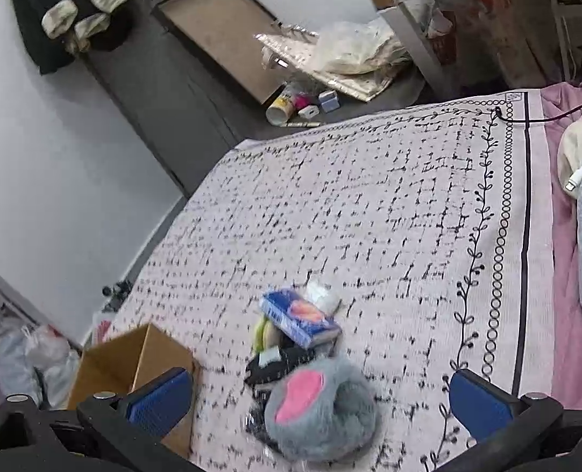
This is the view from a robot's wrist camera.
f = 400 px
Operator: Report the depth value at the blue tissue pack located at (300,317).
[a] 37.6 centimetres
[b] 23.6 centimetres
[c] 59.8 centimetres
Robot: a
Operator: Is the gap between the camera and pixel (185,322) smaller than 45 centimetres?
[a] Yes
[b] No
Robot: b
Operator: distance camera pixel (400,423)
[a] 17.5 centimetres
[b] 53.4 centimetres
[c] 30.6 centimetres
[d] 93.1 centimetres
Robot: c
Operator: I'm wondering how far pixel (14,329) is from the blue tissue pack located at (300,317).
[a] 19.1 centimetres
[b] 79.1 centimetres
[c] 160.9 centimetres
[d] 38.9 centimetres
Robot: c
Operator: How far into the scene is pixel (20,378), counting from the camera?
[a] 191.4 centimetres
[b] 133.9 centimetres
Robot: b
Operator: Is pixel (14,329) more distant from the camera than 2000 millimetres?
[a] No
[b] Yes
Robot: a
